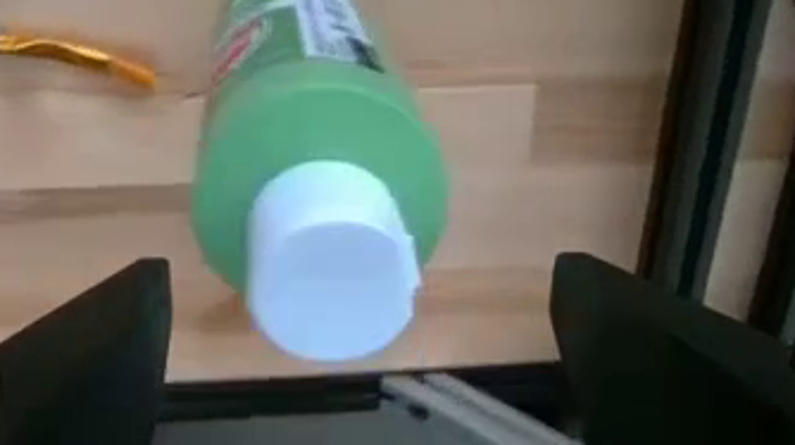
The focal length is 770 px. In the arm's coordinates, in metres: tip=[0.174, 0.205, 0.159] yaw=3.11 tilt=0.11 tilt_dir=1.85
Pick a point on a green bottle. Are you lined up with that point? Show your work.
Green bottle: pixel (301, 129)
Going straight down, the gripper lands at: (369, 241)
Gap right in the image ≈ -0.009 m
Gap up in the image ≈ 0.008 m
Image right, in the arm's axes = (cos(yaw), sin(yaw)) = (cos(3.11), sin(3.11)) = (-1.000, 0.032)
Image up, in the arm's axes = (-sin(yaw), cos(yaw)) = (-0.032, -1.000)
Move = gap right × image right + gap up × image up = -0.009 × (-1.000, 0.032) + 0.008 × (-0.032, -1.000) = (0.009, -0.008) m
New position = tip + move = (0.174, 0.205) + (0.009, -0.008) = (0.183, 0.197) m
Length of the move = √(0.009² + (-0.008)²) = 0.012 m
Lined up (within 0.02 m)? 0.012 < 0.02, so yes
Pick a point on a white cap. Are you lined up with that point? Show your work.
White cap: pixel (332, 267)
Going straight down, the gripper lands at: (369, 241)
Gap right in the image ≈ -0.005 m
Gap up in the image ≈ -0.004 m
Image right, in the arm's axes = (cos(yaw), sin(yaw)) = (cos(3.11), sin(3.11)) = (-1.000, 0.032)
Image up, in the arm's axes = (-sin(yaw), cos(yaw)) = (-0.032, -1.000)
Move = gap right × image right + gap up × image up = -0.005 × (-1.000, 0.032) + (-0.004) × (-0.032, -1.000) = (0.005, 0.004) m
New position = tip + move = (0.174, 0.205) + (0.005, 0.004) = (0.179, 0.209) m
Length of the move = √(0.005² + 0.004²) = 0.006 m
Lined up (within 0.02 m)? 0.006 < 0.02, so yes
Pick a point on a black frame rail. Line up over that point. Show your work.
Black frame rail: pixel (717, 51)
Going straight down, the gripper lands at: (369, 241)
Gap right in the image ≈ 0.132 m
Gap up in the image ≈ -0.019 m (measured in the arm's xy plane; from this camera angle, the point appears above the landing spot)
Image right, in the arm's axes = (cos(yaw), sin(yaw)) = (cos(3.11), sin(3.11)) = (-1.000, 0.032)
Image up, in the arm's axes = (-sin(yaw), cos(yaw)) = (-0.032, -1.000)
Move = gap right × image right + gap up × image up = 0.132 × (-1.000, 0.032) + (-0.019) × (-0.032, -1.000) = (-0.131, 0.023) m
New position = tip + move = (0.174, 0.205) + (-0.131, 0.023) = (0.043, 0.228) m
Length of the move = √((-0.131)² + 0.023²) = 0.133 m
Lined up already (within 0.02 m)? 0.133 ≥ 0.02, so no
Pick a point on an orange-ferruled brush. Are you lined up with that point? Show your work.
Orange-ferruled brush: pixel (63, 48)
Going straight down, the gripper lands at: (369, 241)
Gap right in the image ≈ -0.086 m
Gap up in the image ≈ -0.021 m (measured in the arm's xy plane; from this camera angle, the point appears above the landing spot)
Image right, in the arm's axes = (cos(yaw), sin(yaw)) = (cos(3.11), sin(3.11)) = (-1.000, 0.032)
Image up, in the arm's axes = (-sin(yaw), cos(yaw)) = (-0.032, -1.000)
Move = gap right × image right + gap up × image up = -0.086 × (-1.000, 0.032) + (-0.021) × (-0.032, -1.000) = (0.087, 0.018) m
New position = tip + move = (0.174, 0.205) + (0.087, 0.018) = (0.261, 0.223) m
Length of the move = √(0.087² + 0.018²) = 0.089 m
Lined up (within 0.02 m)? 0.089 ≥ 0.02, so no
